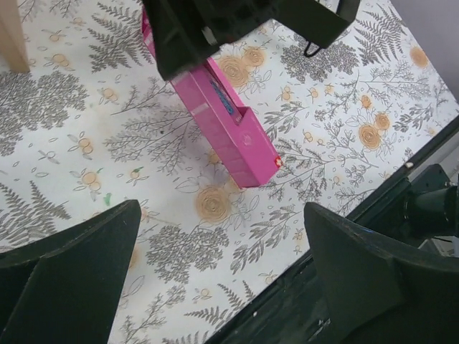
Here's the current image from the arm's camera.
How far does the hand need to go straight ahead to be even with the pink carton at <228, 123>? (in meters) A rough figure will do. It's 0.10 meters.
